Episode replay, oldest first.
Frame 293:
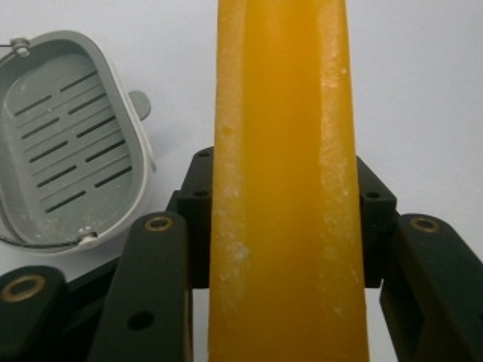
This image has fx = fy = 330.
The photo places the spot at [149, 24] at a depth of 260mm.
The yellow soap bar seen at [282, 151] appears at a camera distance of 75mm.
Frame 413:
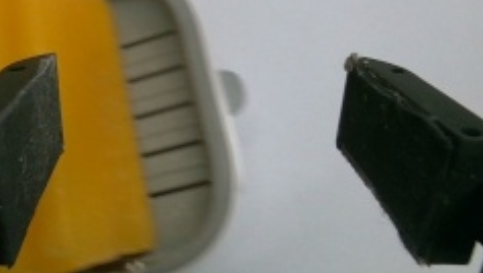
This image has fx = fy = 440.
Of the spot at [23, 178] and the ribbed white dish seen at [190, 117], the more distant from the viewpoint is the ribbed white dish seen at [190, 117].
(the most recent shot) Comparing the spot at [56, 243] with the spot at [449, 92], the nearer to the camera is the spot at [56, 243].
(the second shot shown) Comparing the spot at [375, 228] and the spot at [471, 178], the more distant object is the spot at [375, 228].
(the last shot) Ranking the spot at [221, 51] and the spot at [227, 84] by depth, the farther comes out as the spot at [221, 51].
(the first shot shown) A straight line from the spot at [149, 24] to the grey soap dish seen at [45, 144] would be 128mm long.
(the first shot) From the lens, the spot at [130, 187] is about 178mm away.
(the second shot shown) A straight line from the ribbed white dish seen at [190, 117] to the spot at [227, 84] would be 21mm long.
